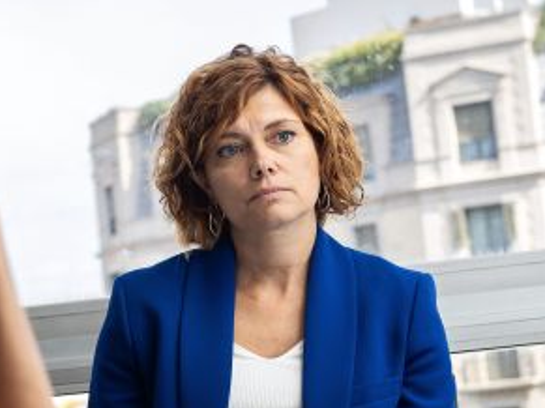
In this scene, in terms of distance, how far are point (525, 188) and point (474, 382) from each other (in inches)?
19.3

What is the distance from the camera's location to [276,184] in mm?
3040

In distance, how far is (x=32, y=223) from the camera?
12.7ft

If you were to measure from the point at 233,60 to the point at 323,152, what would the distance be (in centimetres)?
27

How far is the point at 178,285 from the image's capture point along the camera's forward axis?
116 inches

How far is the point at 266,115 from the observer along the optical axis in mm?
3146

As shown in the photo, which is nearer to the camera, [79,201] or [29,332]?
[29,332]

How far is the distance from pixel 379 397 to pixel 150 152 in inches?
46.7

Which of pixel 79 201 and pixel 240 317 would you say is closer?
pixel 240 317

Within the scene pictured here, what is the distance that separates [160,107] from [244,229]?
2.74ft

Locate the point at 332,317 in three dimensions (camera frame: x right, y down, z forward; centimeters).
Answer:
(11, 21, 286)

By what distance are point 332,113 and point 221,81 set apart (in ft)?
0.82

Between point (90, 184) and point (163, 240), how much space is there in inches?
9.2

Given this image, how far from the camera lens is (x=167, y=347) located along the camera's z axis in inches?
112

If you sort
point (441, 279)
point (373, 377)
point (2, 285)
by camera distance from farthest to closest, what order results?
point (441, 279), point (373, 377), point (2, 285)

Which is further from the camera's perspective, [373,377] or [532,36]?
[532,36]

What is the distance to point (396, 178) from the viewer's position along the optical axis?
379 cm

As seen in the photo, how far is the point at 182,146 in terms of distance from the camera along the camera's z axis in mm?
3215

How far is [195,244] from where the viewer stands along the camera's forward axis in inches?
127

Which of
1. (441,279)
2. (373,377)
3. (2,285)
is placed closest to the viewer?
(2,285)

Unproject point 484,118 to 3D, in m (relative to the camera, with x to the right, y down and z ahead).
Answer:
(0.52, -0.21, 3.79)

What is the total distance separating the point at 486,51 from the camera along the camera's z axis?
3.79m

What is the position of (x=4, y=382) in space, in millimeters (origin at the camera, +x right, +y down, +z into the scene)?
(-198, 132, 1142)
